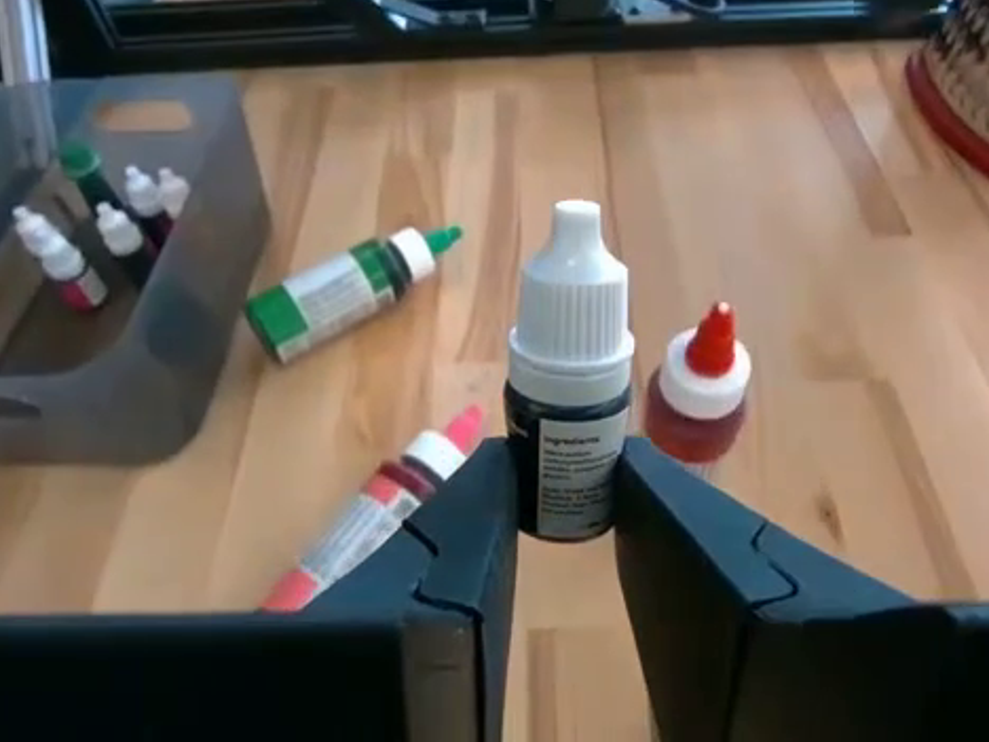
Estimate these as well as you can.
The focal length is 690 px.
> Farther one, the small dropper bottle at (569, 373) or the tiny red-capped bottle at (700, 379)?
the tiny red-capped bottle
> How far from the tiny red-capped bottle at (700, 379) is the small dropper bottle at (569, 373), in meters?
0.136 m
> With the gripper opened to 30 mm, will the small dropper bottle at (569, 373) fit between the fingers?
yes
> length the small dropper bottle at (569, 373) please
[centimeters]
4.9 cm
